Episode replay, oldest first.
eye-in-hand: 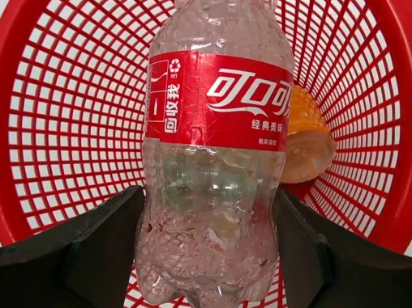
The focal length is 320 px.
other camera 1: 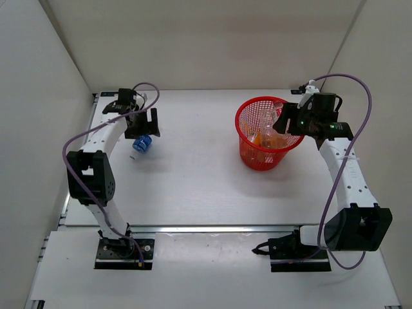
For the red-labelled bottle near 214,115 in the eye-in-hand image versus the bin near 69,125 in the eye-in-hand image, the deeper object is the bin.
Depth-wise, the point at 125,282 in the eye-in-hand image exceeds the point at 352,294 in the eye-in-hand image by 7 centimeters.
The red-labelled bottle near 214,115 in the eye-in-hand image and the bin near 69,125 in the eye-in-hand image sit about 18 centimeters from each other.
